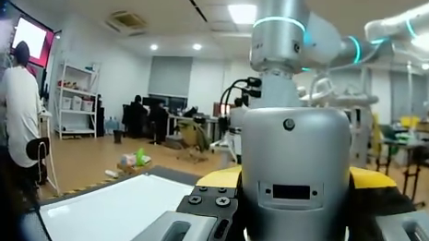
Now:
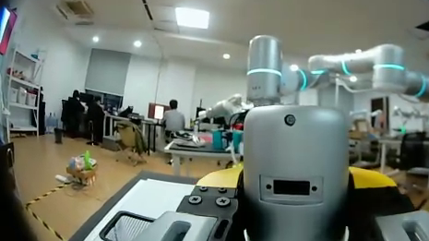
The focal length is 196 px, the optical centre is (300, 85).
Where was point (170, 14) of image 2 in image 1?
[223, 13]
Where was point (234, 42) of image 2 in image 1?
hidden
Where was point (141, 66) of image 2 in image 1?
[205, 67]
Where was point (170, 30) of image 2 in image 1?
[227, 29]
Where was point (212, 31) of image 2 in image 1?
hidden
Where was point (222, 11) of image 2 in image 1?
hidden
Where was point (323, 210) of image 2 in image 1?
on the gripper
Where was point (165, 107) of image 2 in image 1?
[230, 105]
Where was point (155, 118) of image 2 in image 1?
[220, 117]
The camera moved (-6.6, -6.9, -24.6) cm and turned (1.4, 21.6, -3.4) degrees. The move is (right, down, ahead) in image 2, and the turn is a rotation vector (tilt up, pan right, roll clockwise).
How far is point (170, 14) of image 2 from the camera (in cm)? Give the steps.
Same point in image 1: (223, 13)
Lens distortion: too large to triangulate
Depth ≈ 261.2 cm
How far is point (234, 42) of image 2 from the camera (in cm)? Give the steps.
Same point in image 1: hidden, so can't triangulate
Depth ≈ 382.0 cm
